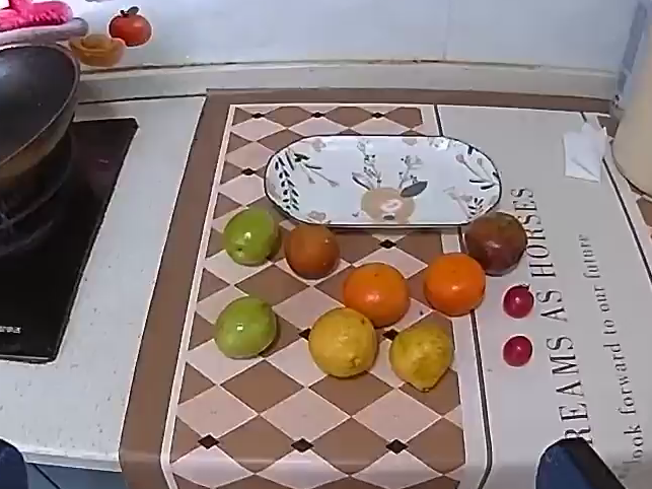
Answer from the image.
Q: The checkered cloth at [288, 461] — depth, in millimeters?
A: 525 millimeters
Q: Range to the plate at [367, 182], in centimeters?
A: 74.0 centimeters
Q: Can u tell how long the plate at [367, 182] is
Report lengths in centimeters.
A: 28.1 centimeters
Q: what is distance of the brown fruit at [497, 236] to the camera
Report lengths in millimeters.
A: 610 millimeters
